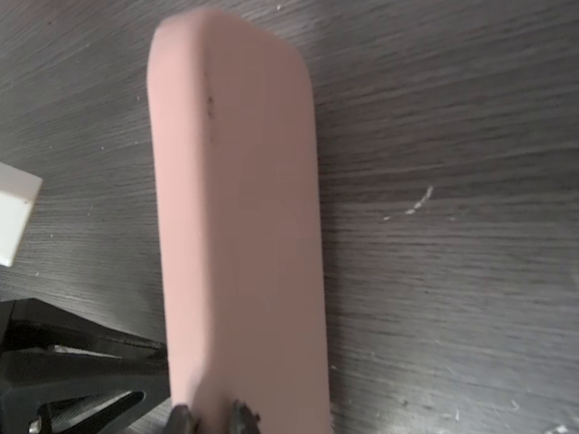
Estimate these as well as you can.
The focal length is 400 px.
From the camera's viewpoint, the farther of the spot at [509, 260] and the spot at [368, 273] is the spot at [368, 273].
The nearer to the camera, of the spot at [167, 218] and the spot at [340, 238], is the spot at [167, 218].
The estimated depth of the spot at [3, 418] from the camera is 14.1 centimeters.
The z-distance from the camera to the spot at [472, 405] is 14.7 centimeters.
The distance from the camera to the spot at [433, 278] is 14.8 centimeters.
